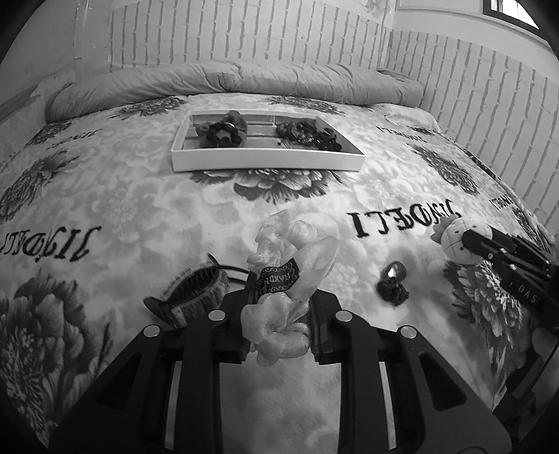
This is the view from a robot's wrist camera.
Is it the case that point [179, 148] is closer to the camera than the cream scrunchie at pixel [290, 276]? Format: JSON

{"value": false}

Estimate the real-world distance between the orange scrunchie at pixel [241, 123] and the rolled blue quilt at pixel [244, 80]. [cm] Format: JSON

{"value_cm": 54.4}

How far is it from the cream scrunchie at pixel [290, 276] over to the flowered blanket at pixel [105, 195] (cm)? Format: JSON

{"value_cm": 29.7}

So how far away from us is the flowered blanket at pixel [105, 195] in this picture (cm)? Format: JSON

{"value_cm": 23.3}

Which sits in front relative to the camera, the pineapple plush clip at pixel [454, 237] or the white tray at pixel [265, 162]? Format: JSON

{"value": "pineapple plush clip"}

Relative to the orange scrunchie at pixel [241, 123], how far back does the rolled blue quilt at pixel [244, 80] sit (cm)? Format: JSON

{"value_cm": 36.9}

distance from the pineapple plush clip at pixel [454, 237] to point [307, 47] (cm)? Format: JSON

{"value_cm": 137.7}

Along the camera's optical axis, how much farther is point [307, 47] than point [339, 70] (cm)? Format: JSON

{"value_cm": 15.0}

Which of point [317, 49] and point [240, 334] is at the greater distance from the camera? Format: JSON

{"value": "point [317, 49]"}

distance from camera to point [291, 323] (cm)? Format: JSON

{"value_cm": 8.7}

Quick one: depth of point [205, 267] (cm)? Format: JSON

{"value_cm": 16.9}

